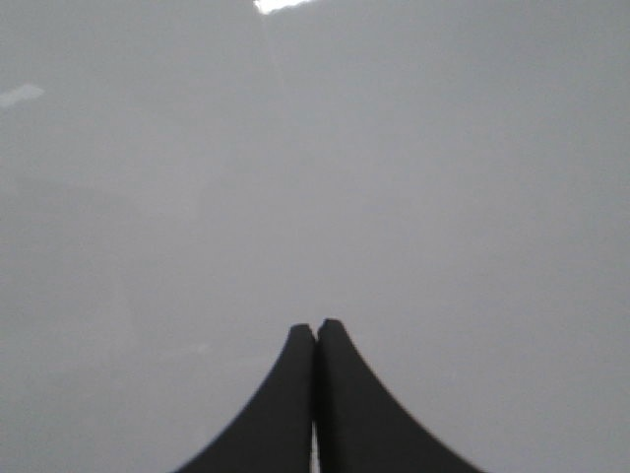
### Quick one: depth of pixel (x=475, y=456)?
26.9cm

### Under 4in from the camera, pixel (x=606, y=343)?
no

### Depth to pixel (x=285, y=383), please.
8.5cm

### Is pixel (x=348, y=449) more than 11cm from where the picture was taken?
no

